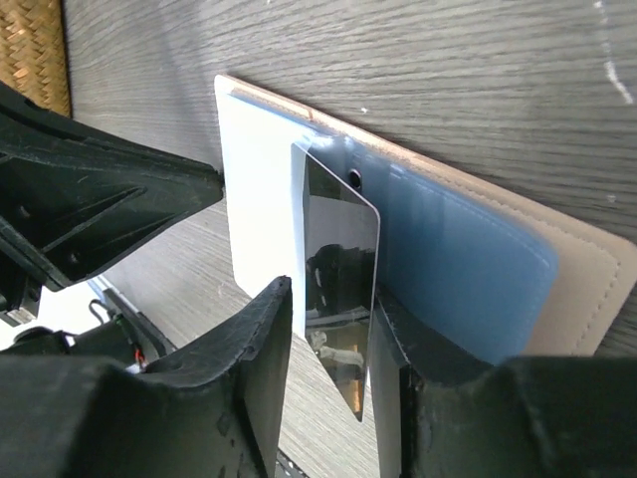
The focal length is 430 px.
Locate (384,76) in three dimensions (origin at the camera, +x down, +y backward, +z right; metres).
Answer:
(-0.045, -0.118, 0.018)

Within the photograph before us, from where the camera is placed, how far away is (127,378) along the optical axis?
1.62 inches

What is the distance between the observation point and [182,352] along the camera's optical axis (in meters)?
0.085

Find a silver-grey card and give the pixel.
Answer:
[340,250]

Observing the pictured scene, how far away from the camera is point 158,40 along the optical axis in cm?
21.7

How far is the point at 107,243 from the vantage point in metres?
0.205

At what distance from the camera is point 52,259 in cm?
18.8

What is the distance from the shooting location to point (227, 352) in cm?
8.3

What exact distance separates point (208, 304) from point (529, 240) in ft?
0.811

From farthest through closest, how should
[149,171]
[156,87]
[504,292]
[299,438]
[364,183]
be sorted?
[299,438] > [156,87] > [149,171] > [364,183] > [504,292]

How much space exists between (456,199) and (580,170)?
0.100ft

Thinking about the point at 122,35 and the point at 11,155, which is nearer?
the point at 11,155

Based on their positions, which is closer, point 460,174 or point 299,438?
point 460,174

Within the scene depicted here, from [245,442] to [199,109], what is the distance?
17.1 centimetres

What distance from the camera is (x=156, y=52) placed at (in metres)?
0.223

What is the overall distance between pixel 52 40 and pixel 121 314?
13.17 inches

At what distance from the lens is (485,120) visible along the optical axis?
0.326 ft

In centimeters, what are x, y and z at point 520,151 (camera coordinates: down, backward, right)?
(-2.0, -9.5, 4.6)
